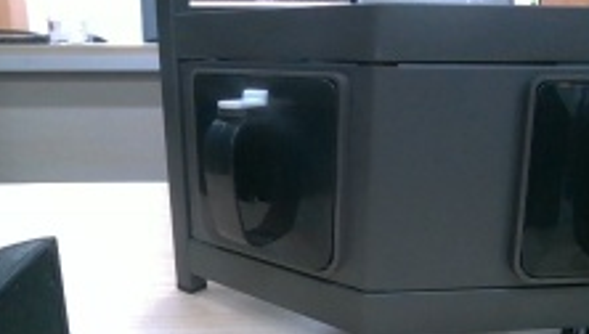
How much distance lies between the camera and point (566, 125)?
226 mm

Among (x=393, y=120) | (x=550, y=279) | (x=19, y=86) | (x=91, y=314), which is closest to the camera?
(x=393, y=120)

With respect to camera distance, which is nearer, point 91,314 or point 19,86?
point 91,314

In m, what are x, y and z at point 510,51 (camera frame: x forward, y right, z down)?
(0.219, 0.080, -0.042)

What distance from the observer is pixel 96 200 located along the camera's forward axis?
19.34 inches

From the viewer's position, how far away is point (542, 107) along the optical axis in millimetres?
224

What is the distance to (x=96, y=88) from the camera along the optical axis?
157.2 cm

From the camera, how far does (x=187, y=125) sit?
281 millimetres

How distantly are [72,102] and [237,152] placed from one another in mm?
1472

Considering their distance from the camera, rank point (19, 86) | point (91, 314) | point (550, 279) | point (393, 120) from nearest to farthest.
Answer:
1. point (393, 120)
2. point (550, 279)
3. point (91, 314)
4. point (19, 86)

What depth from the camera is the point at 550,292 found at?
9.55 inches

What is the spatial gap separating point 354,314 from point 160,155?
145.8cm

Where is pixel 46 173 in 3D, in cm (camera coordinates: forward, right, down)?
(160.3, -69.3, 2.0)

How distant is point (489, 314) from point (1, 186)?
1.498 ft

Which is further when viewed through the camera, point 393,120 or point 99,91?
point 99,91

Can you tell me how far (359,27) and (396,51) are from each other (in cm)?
1.6

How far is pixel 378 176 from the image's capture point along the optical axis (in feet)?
0.720

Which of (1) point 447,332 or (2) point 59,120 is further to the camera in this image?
(2) point 59,120

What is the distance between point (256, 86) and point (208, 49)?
0.109 feet

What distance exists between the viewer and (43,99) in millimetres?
1559

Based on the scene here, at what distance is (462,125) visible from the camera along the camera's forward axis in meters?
0.222

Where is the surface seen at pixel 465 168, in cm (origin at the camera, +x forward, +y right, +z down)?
(22.6, 6.6, 0.1)
